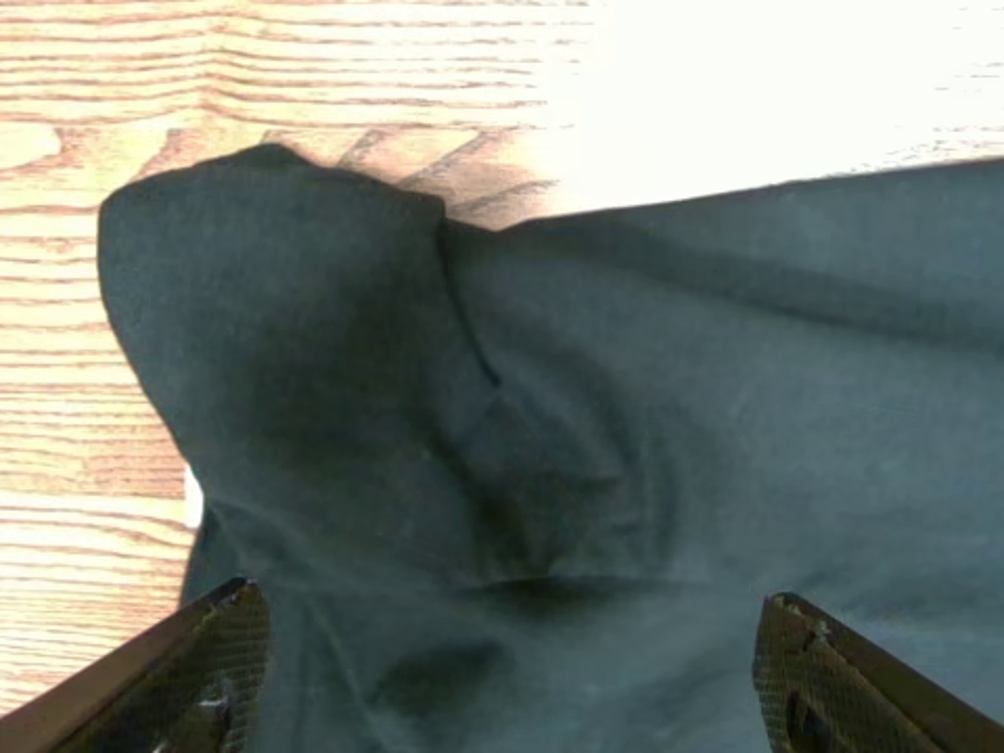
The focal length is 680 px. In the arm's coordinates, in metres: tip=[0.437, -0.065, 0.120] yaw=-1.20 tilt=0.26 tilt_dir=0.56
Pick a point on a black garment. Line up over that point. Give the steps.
Black garment: pixel (563, 429)
Spot straight below the gripper: (533, 412)
Offset right in the picture ≈ 0.010 m
Offset up in the picture ≈ -0.006 m
Picture right, in the arm's axes = (cos(yaw), sin(yaw)) = (cos(-1.20), sin(-1.20)) = (0.362, -0.932)
Picture up, in the arm's axes = (-sin(yaw), cos(yaw)) = (0.932, 0.362)
Move = offset right × picture right + offset up × picture up = 0.010 × (0.362, -0.932) + (-0.006) × (0.932, 0.362) = (-0.002, -0.011) m
New position = tip + move = (0.437, -0.065) + (-0.002, -0.011) = (0.435, -0.076) m
Distance to move = √((-0.002)² + (-0.011)²) = 0.011 m
Lined up before moving (within 0.02 m)? 0.011 < 0.02, so yes
